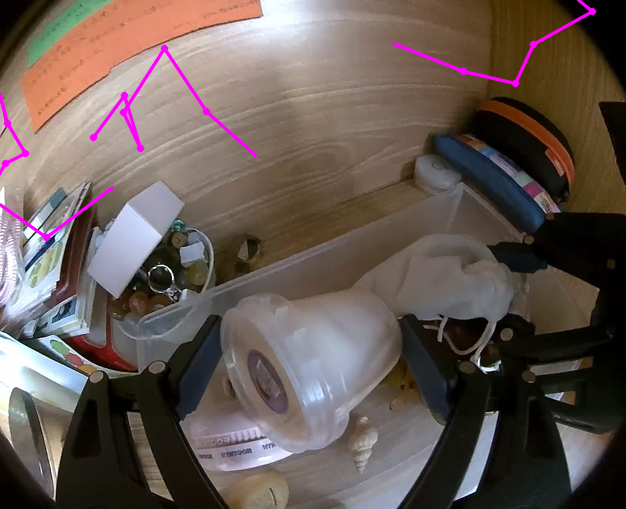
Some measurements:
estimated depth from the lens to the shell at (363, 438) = 115 millimetres
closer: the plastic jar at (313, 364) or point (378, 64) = The plastic jar at (313, 364)
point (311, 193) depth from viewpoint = 249 millimetres
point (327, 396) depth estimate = 67 millimetres
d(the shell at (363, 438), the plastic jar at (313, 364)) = 97 millimetres
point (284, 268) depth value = 133 millimetres
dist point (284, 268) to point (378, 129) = 189 millimetres
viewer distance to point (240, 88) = 148 millimetres
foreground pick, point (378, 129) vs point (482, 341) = Point (482, 341)
